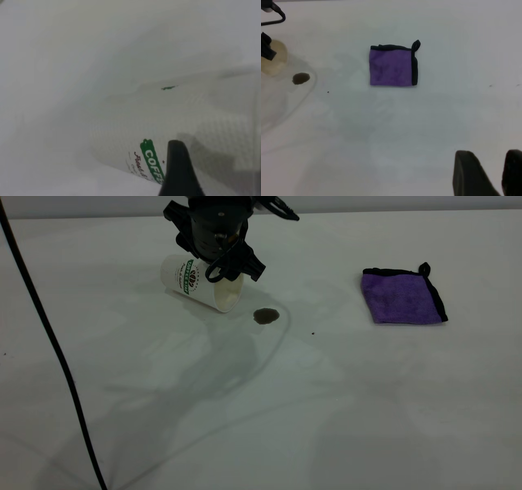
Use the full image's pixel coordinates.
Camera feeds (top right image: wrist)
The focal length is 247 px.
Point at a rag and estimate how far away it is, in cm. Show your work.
Location: (392, 67)
Edge pixels: (369, 63), (417, 63)
Apparent size = 417 - 369 = 48 px
Actual size ~ 11.8 cm
Distance = focal length * actual size / apparent size = 247 * 11.8 / 48 = 60.7 cm
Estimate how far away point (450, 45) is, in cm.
63.1
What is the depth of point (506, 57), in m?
0.602
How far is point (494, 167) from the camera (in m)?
0.470
